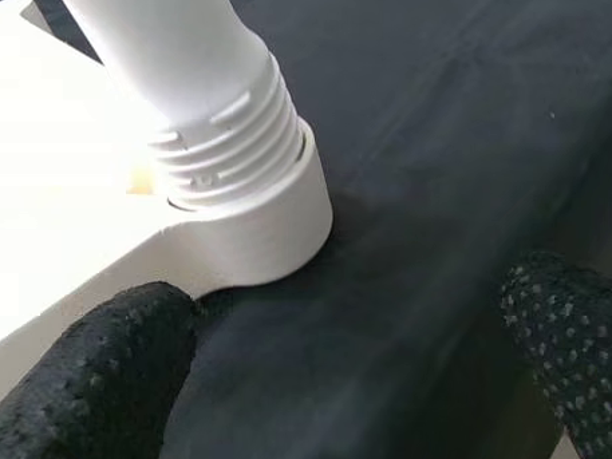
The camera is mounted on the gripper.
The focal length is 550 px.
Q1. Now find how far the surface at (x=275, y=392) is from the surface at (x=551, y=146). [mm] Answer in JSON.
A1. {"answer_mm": 140}

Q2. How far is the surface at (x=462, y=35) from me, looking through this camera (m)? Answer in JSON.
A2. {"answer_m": 0.277}

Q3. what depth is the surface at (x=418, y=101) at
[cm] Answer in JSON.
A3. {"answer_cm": 25.0}

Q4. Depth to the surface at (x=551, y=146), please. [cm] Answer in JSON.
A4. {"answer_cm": 21.0}

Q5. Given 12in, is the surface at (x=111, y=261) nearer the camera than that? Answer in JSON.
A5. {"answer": true}

